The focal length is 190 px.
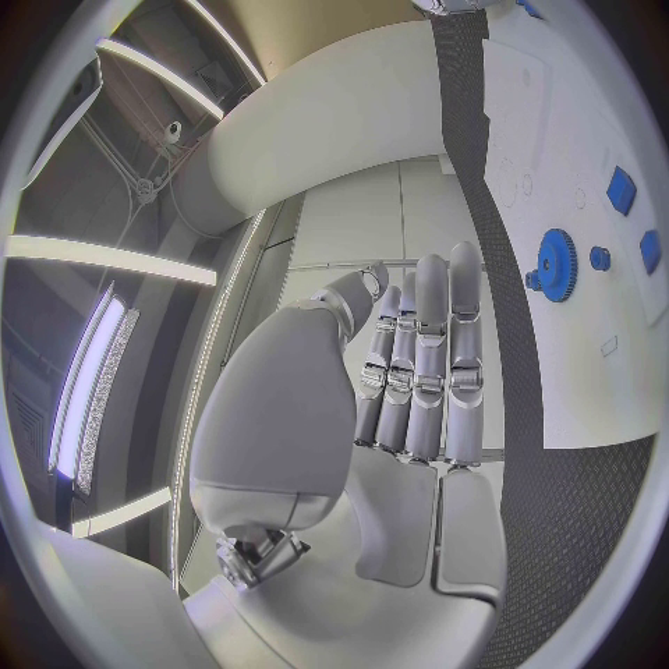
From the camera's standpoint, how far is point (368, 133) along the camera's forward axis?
94.7cm

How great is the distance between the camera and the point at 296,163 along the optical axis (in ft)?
3.767

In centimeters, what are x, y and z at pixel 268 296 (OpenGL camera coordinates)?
(-62.6, 29.7, -163.3)

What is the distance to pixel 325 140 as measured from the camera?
1005 mm

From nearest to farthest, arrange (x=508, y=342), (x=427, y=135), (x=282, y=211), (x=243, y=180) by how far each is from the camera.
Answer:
1. (x=508, y=342)
2. (x=427, y=135)
3. (x=243, y=180)
4. (x=282, y=211)

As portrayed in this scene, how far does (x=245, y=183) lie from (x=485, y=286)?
5.829 feet

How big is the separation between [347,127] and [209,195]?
4.079 ft

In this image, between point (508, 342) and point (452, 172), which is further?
point (452, 172)

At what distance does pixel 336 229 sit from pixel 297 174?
0.471 meters

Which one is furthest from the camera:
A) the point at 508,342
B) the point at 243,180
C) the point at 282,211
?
the point at 282,211

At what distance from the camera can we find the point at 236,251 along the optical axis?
145.2 centimetres

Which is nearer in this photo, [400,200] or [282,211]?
[400,200]

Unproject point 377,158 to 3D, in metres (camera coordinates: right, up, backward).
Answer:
(0.273, 1.000, -1.088)

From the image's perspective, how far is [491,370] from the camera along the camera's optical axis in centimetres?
72.0

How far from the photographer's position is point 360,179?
1377 millimetres

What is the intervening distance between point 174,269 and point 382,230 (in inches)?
53.11

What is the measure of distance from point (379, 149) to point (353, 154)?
183mm

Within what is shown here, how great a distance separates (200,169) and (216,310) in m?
0.984

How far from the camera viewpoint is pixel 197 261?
1487 mm

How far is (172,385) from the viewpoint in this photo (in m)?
1.073

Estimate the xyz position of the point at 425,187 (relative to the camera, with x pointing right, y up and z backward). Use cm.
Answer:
(63.4, 86.5, -112.4)

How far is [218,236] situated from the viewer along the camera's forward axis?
5.371 ft

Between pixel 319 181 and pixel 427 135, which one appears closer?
pixel 427 135
